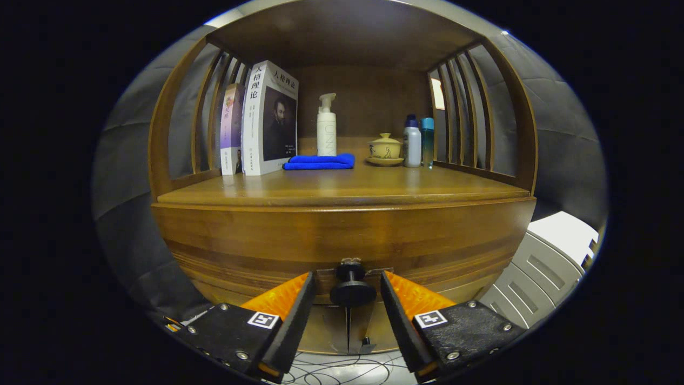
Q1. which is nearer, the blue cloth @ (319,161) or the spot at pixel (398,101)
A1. I'd say the blue cloth @ (319,161).

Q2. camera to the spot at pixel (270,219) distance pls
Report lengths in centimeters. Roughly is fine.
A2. 13 centimeters from the camera.

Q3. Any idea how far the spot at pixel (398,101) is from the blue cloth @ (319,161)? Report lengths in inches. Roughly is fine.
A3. That's roughly 15 inches.

